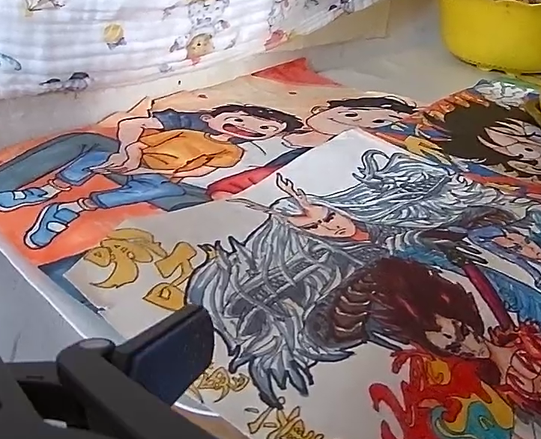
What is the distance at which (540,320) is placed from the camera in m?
0.218

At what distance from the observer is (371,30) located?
634 millimetres

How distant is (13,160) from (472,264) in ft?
0.954

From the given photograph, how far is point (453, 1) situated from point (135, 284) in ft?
1.761

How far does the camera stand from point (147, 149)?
15.05 inches

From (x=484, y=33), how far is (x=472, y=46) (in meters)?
0.025

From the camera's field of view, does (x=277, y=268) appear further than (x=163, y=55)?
No

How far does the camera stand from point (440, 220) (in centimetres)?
30.2

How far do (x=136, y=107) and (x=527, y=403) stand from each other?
359 mm

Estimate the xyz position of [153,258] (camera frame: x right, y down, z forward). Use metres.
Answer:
(-0.052, 0.018, 0.242)

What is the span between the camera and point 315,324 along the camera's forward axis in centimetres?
21.0

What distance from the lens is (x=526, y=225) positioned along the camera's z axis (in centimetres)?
28.8

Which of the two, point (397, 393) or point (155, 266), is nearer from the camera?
point (397, 393)

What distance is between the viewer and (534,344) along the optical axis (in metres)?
0.204

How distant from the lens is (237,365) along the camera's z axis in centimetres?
18.7

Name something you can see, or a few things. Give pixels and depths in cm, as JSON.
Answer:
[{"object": "yellow bowl", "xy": [504, 32], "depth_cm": 56.7}]

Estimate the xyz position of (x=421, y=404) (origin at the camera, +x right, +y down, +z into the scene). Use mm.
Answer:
(48, 63, 174)

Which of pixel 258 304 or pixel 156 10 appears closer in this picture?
pixel 258 304
